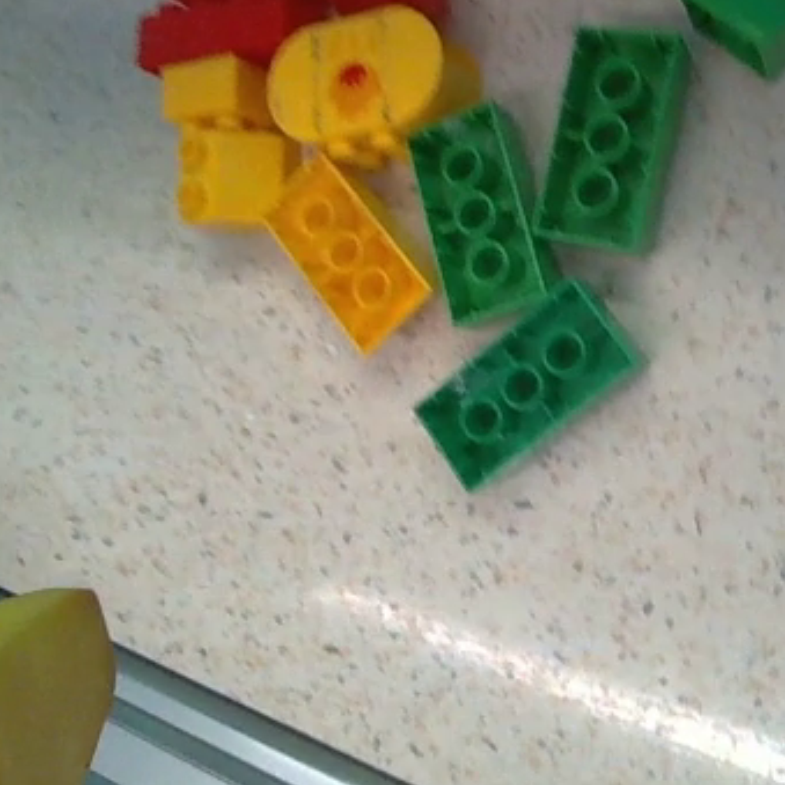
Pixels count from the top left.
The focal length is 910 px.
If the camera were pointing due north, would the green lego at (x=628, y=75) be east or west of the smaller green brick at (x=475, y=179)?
east

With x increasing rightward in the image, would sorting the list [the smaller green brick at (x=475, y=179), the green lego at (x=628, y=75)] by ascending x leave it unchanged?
yes

